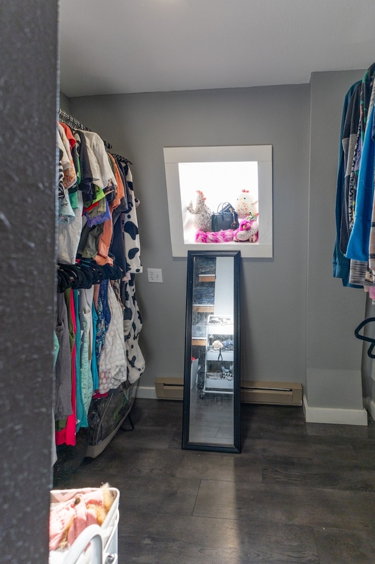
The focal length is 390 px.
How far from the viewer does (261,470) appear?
7.19ft

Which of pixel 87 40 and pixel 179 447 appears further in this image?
pixel 179 447

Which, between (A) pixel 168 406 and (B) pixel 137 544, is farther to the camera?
(A) pixel 168 406

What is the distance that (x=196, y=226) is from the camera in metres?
3.01

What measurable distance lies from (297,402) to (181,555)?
62.7 inches

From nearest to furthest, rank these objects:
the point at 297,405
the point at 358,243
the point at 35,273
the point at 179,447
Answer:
the point at 35,273 < the point at 358,243 < the point at 179,447 < the point at 297,405

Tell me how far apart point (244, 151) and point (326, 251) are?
0.90 m

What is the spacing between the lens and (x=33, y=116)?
22cm

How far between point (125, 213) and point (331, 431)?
6.54 ft

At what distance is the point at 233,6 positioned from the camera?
5.70ft

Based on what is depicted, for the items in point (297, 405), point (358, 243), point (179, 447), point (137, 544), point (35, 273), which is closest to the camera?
point (35, 273)

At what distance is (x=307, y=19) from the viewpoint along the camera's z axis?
185 cm

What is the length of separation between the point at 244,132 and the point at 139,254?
1141 millimetres

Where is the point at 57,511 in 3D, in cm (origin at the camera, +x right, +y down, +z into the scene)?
(-46, 81, 137)

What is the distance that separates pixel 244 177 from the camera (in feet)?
9.46

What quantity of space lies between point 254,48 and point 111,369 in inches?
76.4

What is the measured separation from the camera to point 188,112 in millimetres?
2768

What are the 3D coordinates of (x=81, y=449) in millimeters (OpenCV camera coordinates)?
(-612, 967, 2241)

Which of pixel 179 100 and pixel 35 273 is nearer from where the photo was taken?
pixel 35 273

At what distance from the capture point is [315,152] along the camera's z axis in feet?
8.36

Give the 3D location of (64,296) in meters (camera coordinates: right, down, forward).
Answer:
(-0.57, 0.07, 1.81)

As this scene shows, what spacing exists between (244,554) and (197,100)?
2.68 meters

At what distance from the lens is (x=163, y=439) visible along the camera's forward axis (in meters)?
2.57
